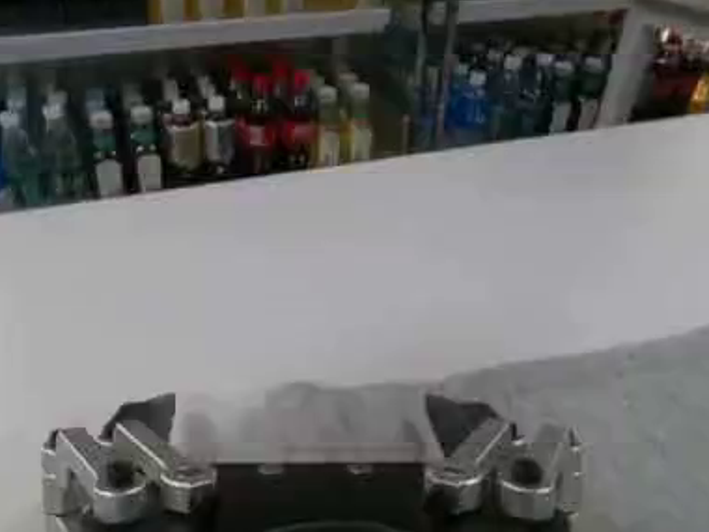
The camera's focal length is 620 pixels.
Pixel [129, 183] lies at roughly 1.144 meters from the camera.
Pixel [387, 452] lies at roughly 0.221 meters from the camera.
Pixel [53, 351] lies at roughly 0.246 meters from the camera.
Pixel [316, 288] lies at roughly 0.299 meters from the camera.
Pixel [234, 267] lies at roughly 0.307 meters from the camera.
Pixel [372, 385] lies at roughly 0.248 meters from the camera.
